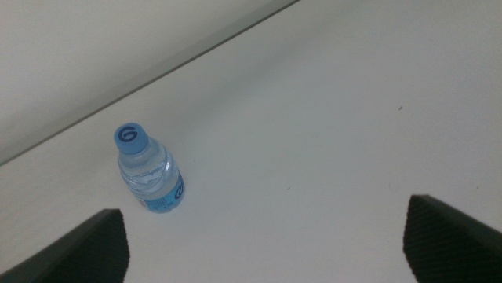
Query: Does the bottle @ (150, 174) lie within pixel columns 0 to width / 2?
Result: Yes.
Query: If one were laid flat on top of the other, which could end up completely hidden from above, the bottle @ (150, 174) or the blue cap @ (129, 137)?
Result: The blue cap.
